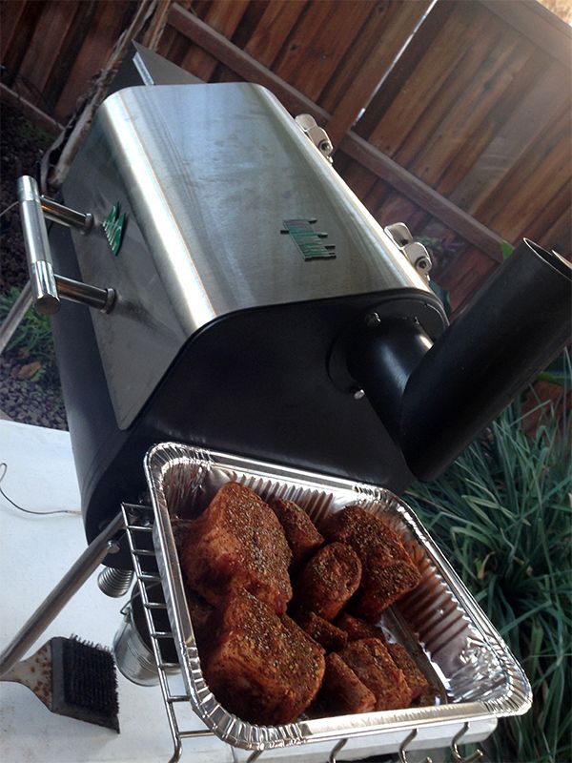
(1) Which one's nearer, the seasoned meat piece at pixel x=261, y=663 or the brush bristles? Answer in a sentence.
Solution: The seasoned meat piece is closer to the camera.
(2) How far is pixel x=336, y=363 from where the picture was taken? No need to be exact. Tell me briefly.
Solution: Roughly 88 cm.
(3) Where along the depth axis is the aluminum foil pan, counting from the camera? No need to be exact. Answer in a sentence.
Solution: The camera is 91 cm from the aluminum foil pan.
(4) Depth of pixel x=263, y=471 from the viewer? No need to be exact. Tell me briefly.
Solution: 91 cm.
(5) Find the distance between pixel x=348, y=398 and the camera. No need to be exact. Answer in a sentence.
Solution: It's about 92 cm away.
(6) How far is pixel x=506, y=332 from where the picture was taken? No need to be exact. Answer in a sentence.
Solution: That's 76 cm.
